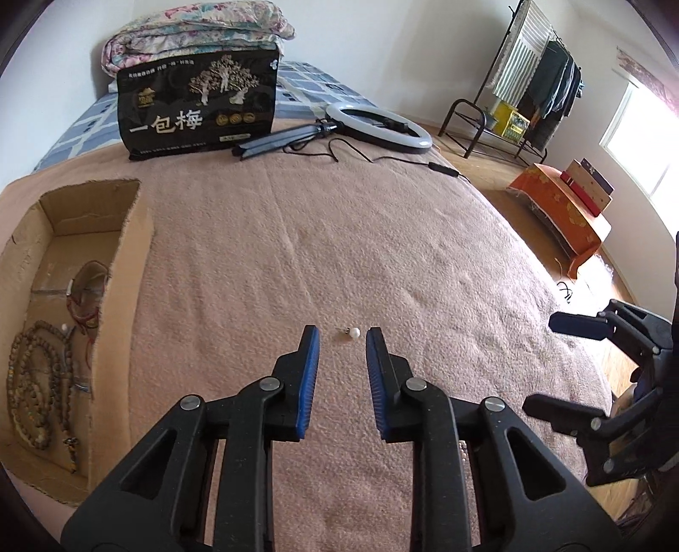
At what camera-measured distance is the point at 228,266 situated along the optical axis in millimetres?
219

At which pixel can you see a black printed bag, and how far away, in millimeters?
(197, 102), 266 millimeters

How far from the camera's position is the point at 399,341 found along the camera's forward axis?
0.215 m

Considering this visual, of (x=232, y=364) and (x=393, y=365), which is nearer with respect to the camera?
(x=393, y=365)

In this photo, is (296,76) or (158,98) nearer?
(158,98)

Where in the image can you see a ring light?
(378, 123)

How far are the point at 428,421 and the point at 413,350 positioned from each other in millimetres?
159

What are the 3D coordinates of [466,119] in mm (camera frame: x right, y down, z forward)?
(909, -1075, 1514)

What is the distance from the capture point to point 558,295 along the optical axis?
335mm

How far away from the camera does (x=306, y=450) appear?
0.470 ft

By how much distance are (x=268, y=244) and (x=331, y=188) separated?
132mm

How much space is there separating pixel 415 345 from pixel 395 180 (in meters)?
0.270

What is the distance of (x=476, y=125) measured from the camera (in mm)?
1481

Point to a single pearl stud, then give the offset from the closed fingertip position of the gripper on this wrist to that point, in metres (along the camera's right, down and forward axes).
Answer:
(354, 333), offset (0.012, 0.018, 0.074)

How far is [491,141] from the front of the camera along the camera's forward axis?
2.072 m

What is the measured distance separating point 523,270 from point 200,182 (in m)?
0.479

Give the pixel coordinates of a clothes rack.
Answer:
(531, 85)

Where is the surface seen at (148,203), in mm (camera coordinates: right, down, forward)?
(-222, -74, 238)

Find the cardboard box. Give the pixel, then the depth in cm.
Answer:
[132, 272], 15.8 cm

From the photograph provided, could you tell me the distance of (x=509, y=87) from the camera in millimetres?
1272

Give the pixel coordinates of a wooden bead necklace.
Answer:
(30, 382)

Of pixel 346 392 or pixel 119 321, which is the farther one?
pixel 346 392

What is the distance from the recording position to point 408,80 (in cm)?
148.9
